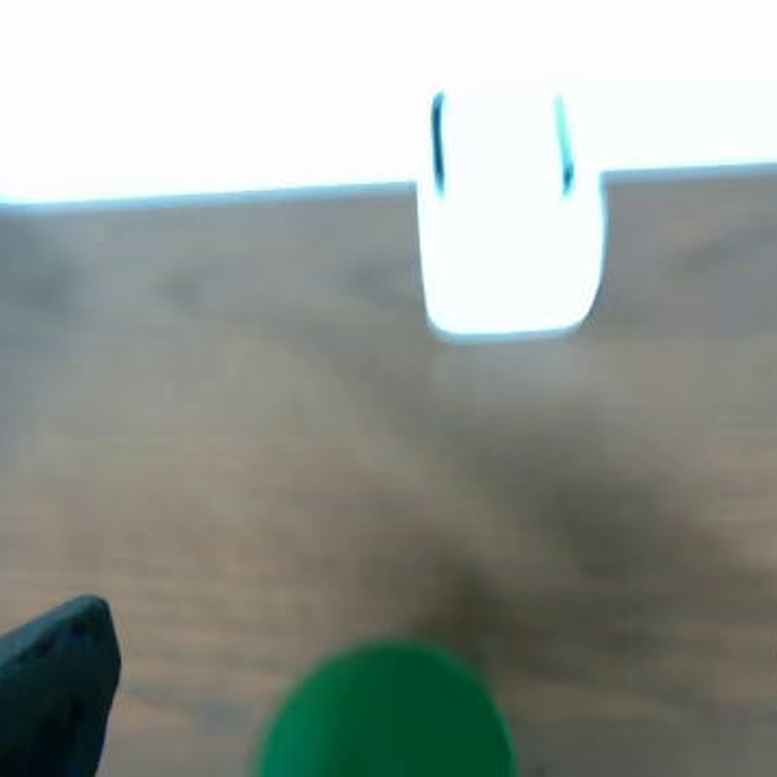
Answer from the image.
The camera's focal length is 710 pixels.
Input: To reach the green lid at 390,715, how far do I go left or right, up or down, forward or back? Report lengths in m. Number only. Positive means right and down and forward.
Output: (-0.014, 0.087, 0.058)
